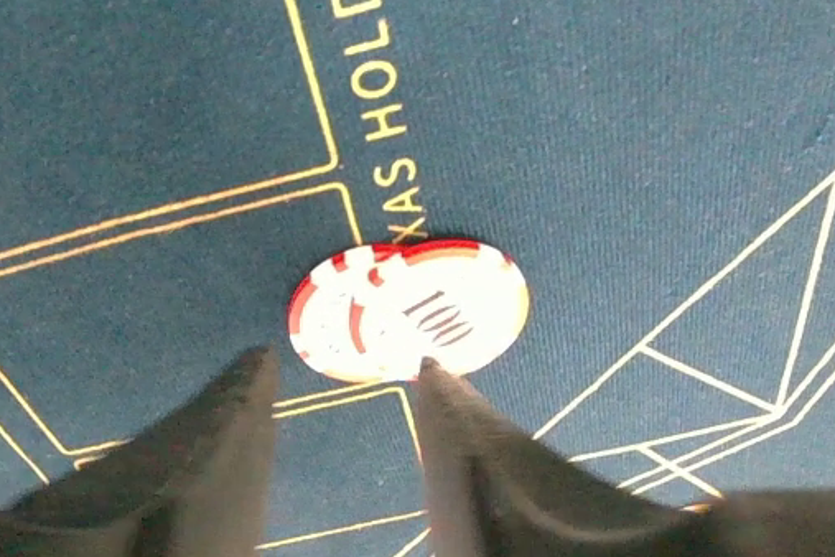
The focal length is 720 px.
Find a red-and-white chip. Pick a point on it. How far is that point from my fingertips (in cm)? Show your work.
Where the fingertips would meet: pixel (341, 365), depth ≈ 14.9 cm
Red-and-white chip: pixel (430, 299), depth ≈ 15.3 cm
Forward = object depth - fingertip depth = 15.3 - 14.9 = 0.4 cm
Right of the fingertips ≈ 1.9 cm
Down from the fingertips ≈ -1.4 cm
Total distance = √(forward² + right² + down²) = √(0.4² + 1.9² + (-1.4)²) = 2.4 cm
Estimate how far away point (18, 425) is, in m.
0.175
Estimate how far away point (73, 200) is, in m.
0.135
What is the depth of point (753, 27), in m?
0.126
